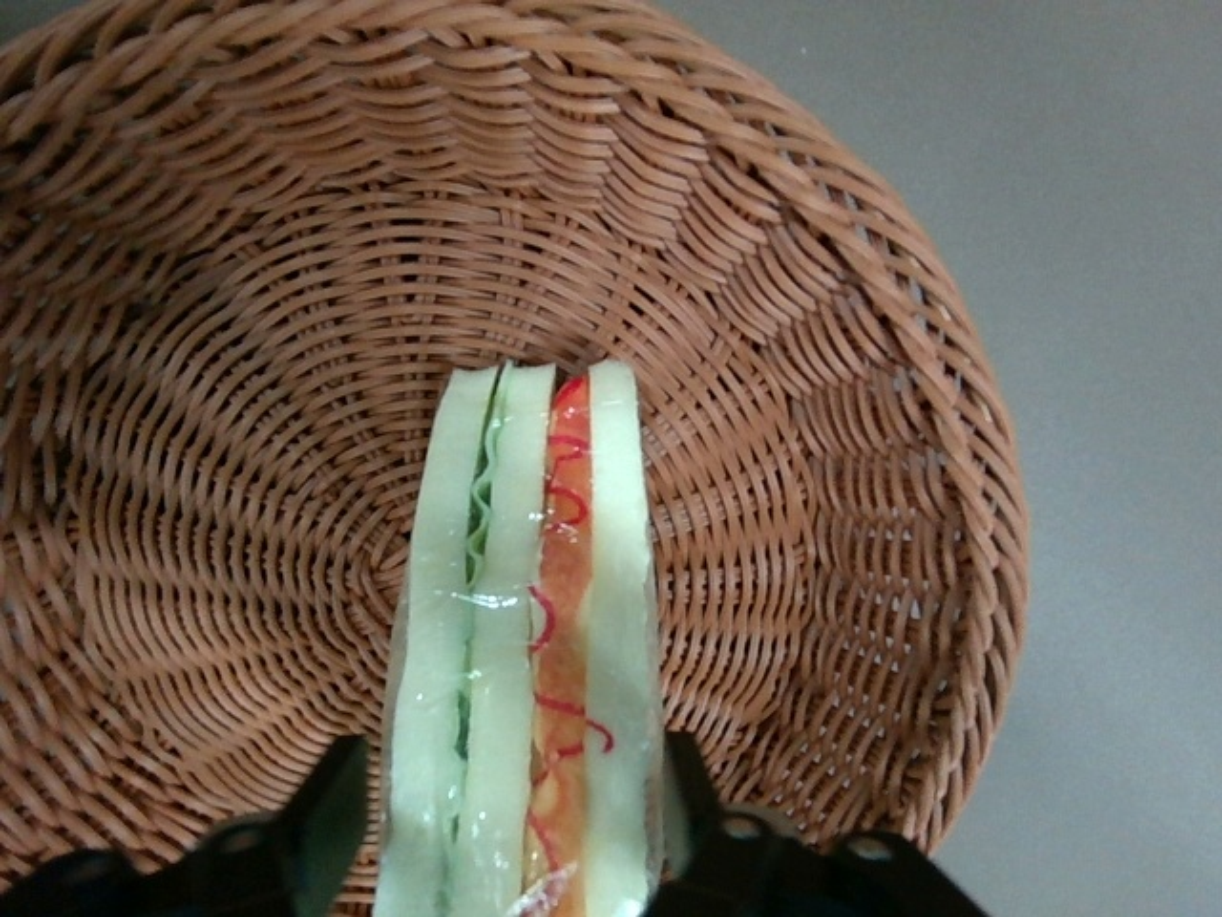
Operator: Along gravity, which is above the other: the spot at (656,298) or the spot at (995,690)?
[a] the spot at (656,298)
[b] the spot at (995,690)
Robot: b
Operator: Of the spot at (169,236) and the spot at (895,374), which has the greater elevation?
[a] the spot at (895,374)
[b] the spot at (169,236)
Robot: a
